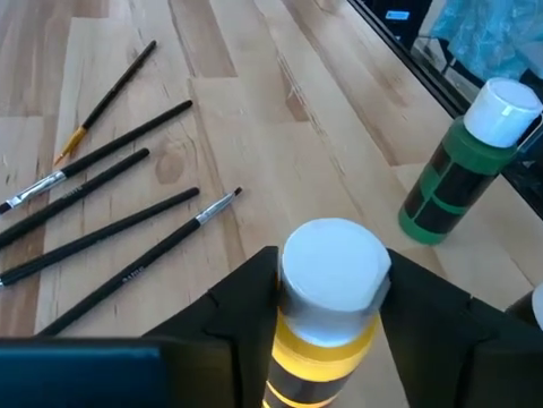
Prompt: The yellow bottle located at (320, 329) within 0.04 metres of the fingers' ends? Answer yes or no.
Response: yes

